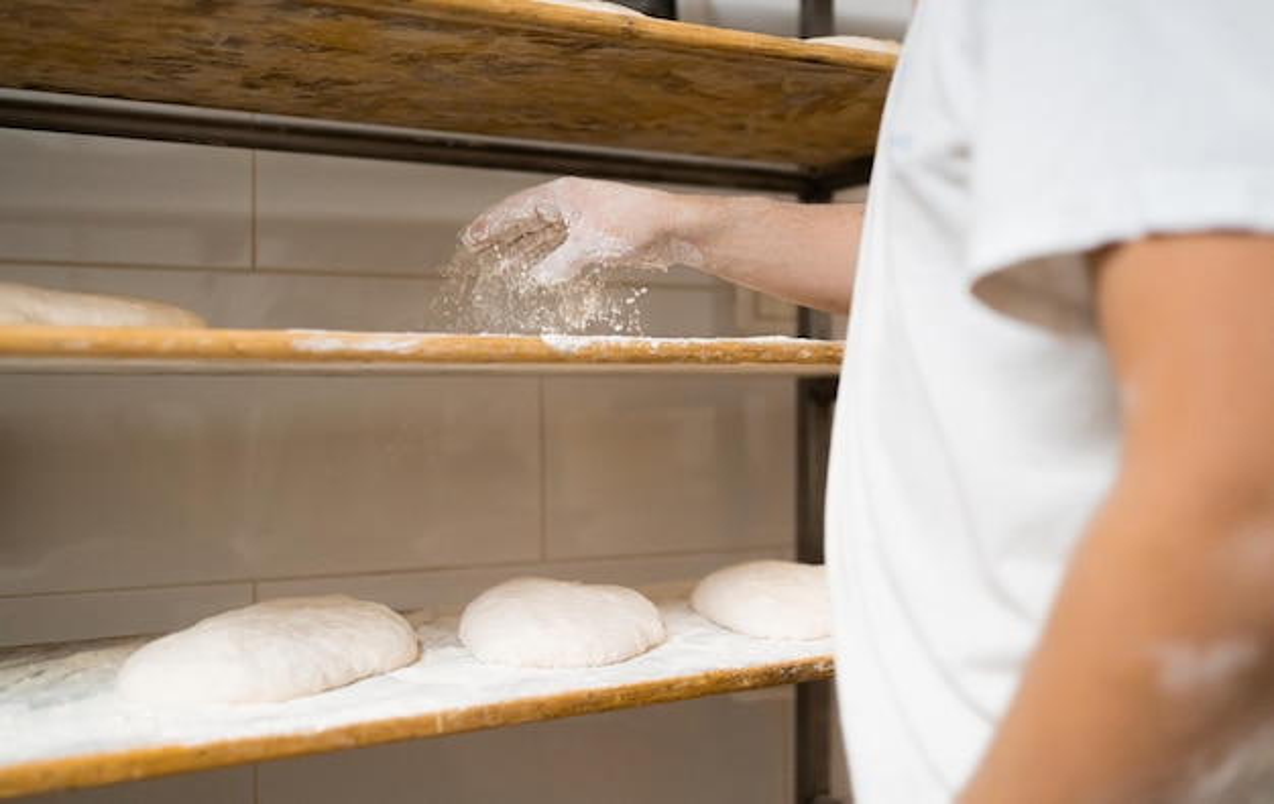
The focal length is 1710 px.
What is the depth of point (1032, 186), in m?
0.82
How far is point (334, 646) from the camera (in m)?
1.27
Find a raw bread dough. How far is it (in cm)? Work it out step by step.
Position in the image: (271, 652)
Edges: (117, 680), (414, 632)
Apparent span = sqrt((414 - 117)**2 + (680 - 632)**2) = 301 px
Physical span ~ 22.0 cm
Distance = focal length * physical span / apparent span = 1710 * 22.0 / 301 = 125.0 cm
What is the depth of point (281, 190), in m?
1.54
